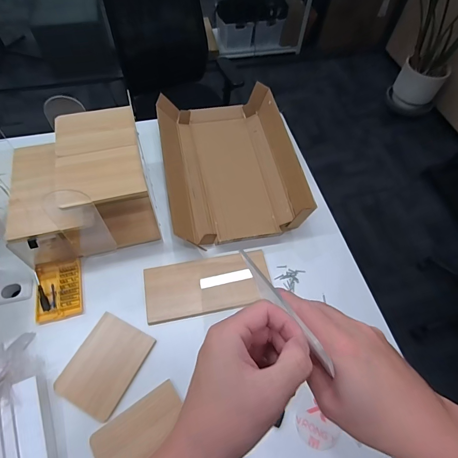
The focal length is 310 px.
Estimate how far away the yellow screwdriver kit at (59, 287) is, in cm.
83.3
